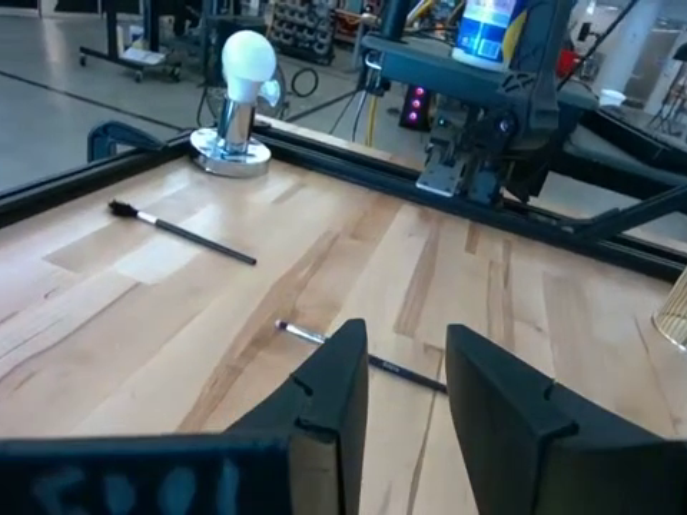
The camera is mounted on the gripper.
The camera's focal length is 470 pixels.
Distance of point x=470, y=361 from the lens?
Approximately 8.4 centimeters.
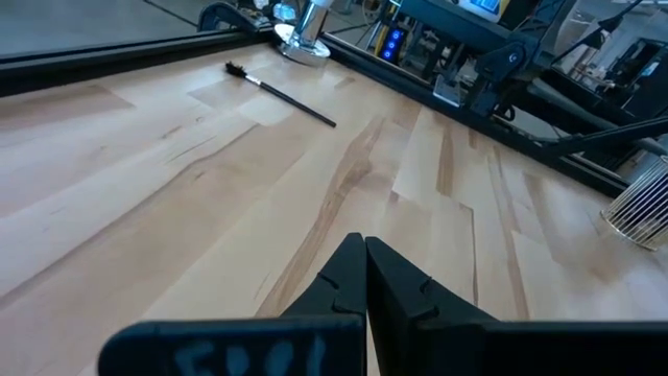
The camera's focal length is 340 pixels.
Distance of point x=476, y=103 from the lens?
Approximately 56.8 centimeters.
